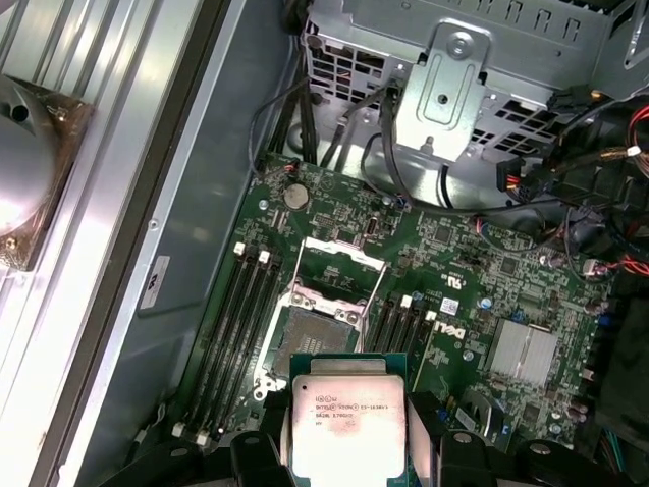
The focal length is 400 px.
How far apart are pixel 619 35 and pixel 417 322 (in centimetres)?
22.4

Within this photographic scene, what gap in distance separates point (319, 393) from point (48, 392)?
0.321m

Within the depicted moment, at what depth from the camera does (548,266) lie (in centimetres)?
32.4

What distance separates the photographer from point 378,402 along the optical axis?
0.479 ft

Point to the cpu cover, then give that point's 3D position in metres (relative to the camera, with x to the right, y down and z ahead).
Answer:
(326, 246), at (0.002, 0.002, 0.327)

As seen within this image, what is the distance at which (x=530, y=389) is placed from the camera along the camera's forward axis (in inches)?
12.45

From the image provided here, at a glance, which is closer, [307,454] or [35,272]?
[307,454]

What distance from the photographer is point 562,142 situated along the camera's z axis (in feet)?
0.836

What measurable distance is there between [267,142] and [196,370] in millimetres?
197

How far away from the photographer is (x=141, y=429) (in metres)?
0.281

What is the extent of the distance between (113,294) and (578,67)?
29.4 cm

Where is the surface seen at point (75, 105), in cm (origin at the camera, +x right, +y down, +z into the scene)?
(-21.9, -12.2, 35.3)

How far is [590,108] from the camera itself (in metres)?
0.243

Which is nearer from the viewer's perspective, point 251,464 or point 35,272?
point 251,464

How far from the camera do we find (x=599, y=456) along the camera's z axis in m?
0.294

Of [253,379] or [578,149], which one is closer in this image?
[578,149]

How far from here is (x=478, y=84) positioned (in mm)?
253

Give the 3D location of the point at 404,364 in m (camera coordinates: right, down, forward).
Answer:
(0.031, 0.047, 0.156)
